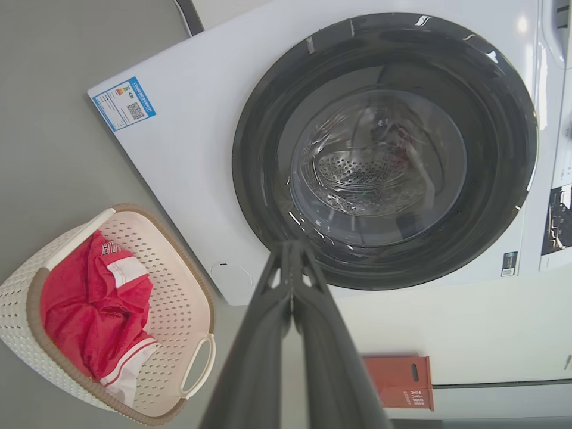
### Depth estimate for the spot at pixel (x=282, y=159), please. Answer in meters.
0.543m

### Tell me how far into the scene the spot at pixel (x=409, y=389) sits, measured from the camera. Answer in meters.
1.862m

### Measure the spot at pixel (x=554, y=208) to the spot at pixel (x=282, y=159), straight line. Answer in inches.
20.4in

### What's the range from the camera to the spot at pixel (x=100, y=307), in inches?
17.0in

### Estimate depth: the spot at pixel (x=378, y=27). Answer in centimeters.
38.9cm

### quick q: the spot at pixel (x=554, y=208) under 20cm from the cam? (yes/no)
no

